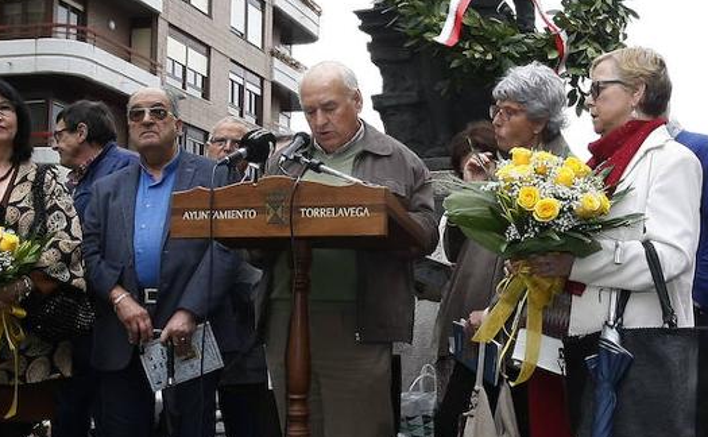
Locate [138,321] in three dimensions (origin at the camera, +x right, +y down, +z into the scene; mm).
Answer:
(-854, 410, 5163)

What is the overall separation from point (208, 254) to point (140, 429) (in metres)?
0.82

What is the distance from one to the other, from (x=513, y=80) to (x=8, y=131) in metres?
2.09

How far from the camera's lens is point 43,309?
5137mm

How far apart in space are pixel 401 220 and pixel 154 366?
4.29 feet

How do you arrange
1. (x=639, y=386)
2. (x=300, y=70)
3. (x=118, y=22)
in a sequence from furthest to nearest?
(x=300, y=70) → (x=118, y=22) → (x=639, y=386)

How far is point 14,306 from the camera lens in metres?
5.02

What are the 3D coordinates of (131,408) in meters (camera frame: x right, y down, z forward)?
(-0.92, 0.79, 5.41)

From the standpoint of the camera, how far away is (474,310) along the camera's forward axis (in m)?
5.29

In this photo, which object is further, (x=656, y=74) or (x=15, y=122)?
(x=15, y=122)

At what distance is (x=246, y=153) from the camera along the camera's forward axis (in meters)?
4.89

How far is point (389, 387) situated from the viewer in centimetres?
498

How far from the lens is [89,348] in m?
5.62

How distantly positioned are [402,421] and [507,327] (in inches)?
65.4

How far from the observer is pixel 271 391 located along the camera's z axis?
17.2ft

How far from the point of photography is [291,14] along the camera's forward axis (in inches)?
1924

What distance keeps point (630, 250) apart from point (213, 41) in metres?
39.1

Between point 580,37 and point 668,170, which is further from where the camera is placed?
point 580,37

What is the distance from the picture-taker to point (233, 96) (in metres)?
43.9

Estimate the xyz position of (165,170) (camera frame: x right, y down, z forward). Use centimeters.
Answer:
(-84, -21, 580)

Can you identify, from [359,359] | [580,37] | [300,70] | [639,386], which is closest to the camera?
[639,386]

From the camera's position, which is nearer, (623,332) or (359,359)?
(623,332)

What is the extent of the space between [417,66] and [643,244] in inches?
173
